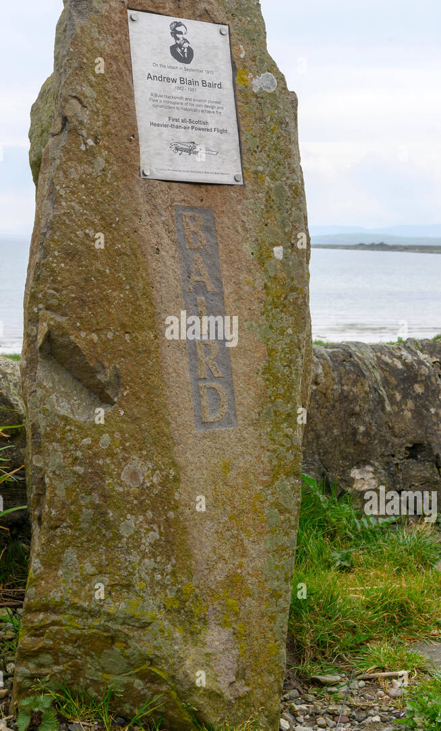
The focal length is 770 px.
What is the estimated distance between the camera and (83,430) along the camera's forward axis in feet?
9.38

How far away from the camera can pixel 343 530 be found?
441 cm

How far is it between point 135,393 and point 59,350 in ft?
1.09

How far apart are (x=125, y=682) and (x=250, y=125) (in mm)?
2339

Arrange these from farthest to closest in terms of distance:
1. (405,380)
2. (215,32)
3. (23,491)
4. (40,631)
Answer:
(405,380), (23,491), (215,32), (40,631)

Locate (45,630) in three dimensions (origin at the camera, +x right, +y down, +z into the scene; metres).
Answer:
(-0.64, 0.97, 2.79)

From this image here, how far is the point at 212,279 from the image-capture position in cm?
320

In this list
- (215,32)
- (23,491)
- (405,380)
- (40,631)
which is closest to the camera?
(40,631)

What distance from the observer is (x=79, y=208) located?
2.92 m

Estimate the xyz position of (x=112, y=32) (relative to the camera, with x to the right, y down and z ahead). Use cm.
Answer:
(-43, -134, 306)

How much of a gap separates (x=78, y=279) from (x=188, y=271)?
1.57ft

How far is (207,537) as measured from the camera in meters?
3.00

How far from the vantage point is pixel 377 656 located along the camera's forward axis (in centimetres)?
349

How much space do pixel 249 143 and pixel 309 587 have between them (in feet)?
6.77

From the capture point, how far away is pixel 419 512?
16.8ft

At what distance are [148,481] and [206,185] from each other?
126cm

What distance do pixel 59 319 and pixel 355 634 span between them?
2066 millimetres

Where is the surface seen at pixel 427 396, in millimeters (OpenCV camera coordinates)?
(1381, 207, 5166)

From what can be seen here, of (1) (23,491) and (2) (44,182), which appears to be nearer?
(2) (44,182)

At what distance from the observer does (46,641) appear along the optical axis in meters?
2.79

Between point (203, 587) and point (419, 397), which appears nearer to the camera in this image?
point (203, 587)

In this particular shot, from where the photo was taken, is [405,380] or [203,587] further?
[405,380]

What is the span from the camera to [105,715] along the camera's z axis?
9.30ft
